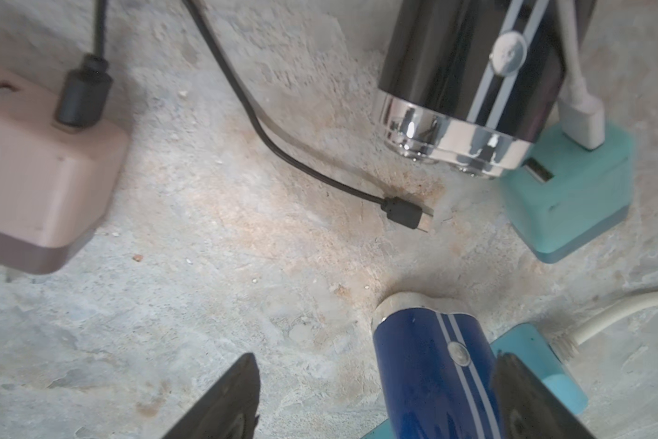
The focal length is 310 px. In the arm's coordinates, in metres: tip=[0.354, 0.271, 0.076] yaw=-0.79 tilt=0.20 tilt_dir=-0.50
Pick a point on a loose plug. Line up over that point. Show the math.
Loose plug: pixel (408, 216)
Where the gripper would land: (354, 253)
Gap right in the picture: about 0.023 m
Gap up in the picture: about 0.021 m
Picture right, in the arm's axes = (cos(yaw), sin(yaw)) = (cos(-0.79), sin(-0.79)) = (0.704, -0.710)
Picture up, in the arm's axes = (-sin(yaw), cos(yaw)) = (0.710, 0.704)
Move = gap right * picture right + gap up * picture up = 0.023 * (0.704, -0.710) + 0.021 * (0.710, 0.704) = (0.031, -0.002) m
Goal = tip + move = (0.354, 0.271) + (0.031, -0.002) = (0.385, 0.269) m
Distance to move = sqrt(0.031^2 + (-0.002)^2) = 0.031 m
Lined up before moving (within 0.02 m)? 0.031 >= 0.02, so no
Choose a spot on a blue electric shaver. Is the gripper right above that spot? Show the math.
Blue electric shaver: pixel (435, 380)
Where the gripper would land: (354, 253)
Gap right in the picture: about 0.026 m
Gap up in the picture: about -0.030 m
Picture right, in the arm's axes = (cos(yaw), sin(yaw)) = (cos(-0.79), sin(-0.79)) = (0.704, -0.710)
Picture up, in the arm's axes = (-sin(yaw), cos(yaw)) = (0.710, 0.704)
Move = gap right * picture right + gap up * picture up = 0.026 * (0.704, -0.710) + (-0.030) * (0.710, 0.704) = (-0.003, -0.040) m
Goal = tip + move = (0.354, 0.271) + (-0.003, -0.040) = (0.351, 0.231) m
Distance to move = sqrt((-0.003)^2 + (-0.040)^2) = 0.040 m
Lined up (within 0.02 m)? 0.040 >= 0.02, so no
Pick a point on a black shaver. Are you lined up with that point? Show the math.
Black shaver: pixel (489, 28)
Where the gripper would land: (354, 253)
Gap right in the picture: about 0.034 m
Gap up in the picture: about 0.088 m
Picture right, in the arm's axes = (cos(yaw), sin(yaw)) = (cos(-0.79), sin(-0.79)) = (0.704, -0.710)
Picture up, in the arm's axes = (-sin(yaw), cos(yaw)) = (0.710, 0.704)
Move = gap right * picture right + gap up * picture up = 0.034 * (0.704, -0.710) + 0.088 * (0.710, 0.704) = (0.086, 0.038) m
Goal = tip + move = (0.354, 0.271) + (0.086, 0.038) = (0.440, 0.309) m
Distance to move = sqrt(0.086^2 + 0.038^2) = 0.094 m
Lined up (within 0.02 m)? 0.094 >= 0.02, so no
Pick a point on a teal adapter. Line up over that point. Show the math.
Teal adapter: pixel (566, 193)
Where the gripper would land: (354, 253)
Gap right in the picture: about 0.069 m
Gap up in the picture: about 0.041 m
Picture right, in the arm's axes = (cos(yaw), sin(yaw)) = (cos(-0.79), sin(-0.79)) = (0.704, -0.710)
Picture up, in the arm's axes = (-sin(yaw), cos(yaw)) = (0.710, 0.704)
Move = gap right * picture right + gap up * picture up = 0.069 * (0.704, -0.710) + 0.041 * (0.710, 0.704) = (0.078, -0.020) m
Goal = tip + move = (0.354, 0.271) + (0.078, -0.020) = (0.432, 0.251) m
Distance to move = sqrt(0.078^2 + (-0.020)^2) = 0.081 m
Lined up before moving (within 0.02 m)? 0.081 >= 0.02, so no
